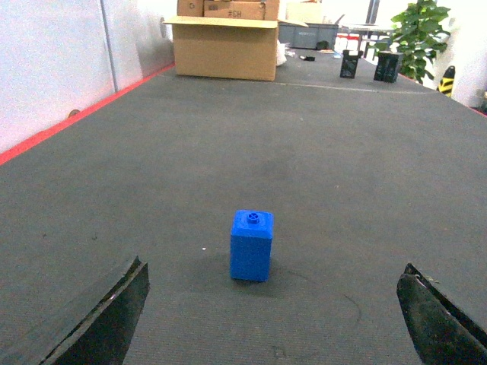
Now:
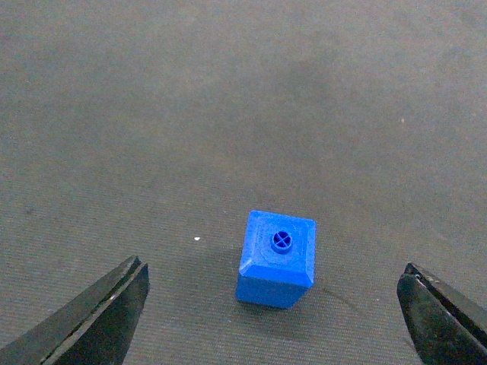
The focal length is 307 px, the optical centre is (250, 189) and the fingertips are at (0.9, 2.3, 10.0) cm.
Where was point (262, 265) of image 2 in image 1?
[243, 228]
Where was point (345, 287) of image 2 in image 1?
[302, 270]
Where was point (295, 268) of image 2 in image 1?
[262, 229]
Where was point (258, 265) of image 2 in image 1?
[241, 229]
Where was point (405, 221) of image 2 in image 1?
[341, 236]
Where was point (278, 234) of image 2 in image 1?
[251, 214]
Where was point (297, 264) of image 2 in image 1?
[263, 227]
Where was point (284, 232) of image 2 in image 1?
[254, 213]
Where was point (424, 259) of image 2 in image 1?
[355, 255]
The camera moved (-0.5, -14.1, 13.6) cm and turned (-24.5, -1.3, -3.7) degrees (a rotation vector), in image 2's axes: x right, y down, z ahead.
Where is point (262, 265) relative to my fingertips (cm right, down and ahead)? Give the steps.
Match in image 1: (243, 228)
Lens distortion: small
Without the rotation = (243, 228) rotated by (24.5, 1.3, 3.7) degrees = (252, 93)
Parallax in y = 93 - 265 = -172 px
Pixels from centre = 93 - 189 = -96 px
Depth = (focal length · move down - pixels from centre · move ahead) / parallax = (307 · (-14.1) - (-96) · 13.6) / (-172) = (-4328.7 - (-1305.6)) / (-172) = -3023.1 / (-172) = 17.6 cm
Right of the camera = (x - centre x) · depth / focal length = (262 - 250) · 17.6 / 307 = 0.7 cm
Down from the camera = (y - centre y) · depth / focal length = (265 - 189) · 17.6 / 307 = 4.4 cm
Offset = (right, down, depth) - fingertips = (0.7, 4.4, 17.6) - (0.9, 2.3, 10.0) = (-0.2, 2.1, 7.6) cm
Between the fingers? no
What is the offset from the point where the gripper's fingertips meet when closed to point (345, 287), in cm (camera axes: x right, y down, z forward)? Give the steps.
Match in image 1: (302, 270)
Lens distortion: small
Without the rotation = (302, 270) rotated by (24.5, 1.3, 3.7) degrees = (307, 140)
Parallax in y = 140 - 287 = -147 px
Pixels from centre = 140 - 189 = -49 px
Depth = (focal length · move down - pixels from centre · move ahead) / parallax = (307 · (-14.1) - (-49) · 13.6) / (-147) = (-4328.7 - (-666.4)) / (-147) = -3662.3 / (-147) = 24.9 cm
Right of the camera = (x - centre x) · depth / focal length = (345 - 250) · 24.9 / 307 = 7.7 cm
Down from the camera = (y - centre y) · depth / focal length = (287 - 189) · 24.9 / 307 = 7.9 cm
Offset = (right, down, depth) - fingertips = (7.7, 7.9, 24.9) - (0.9, 2.3, 10.0) = (6.8, 5.6, 14.9) cm
Between the fingers? no
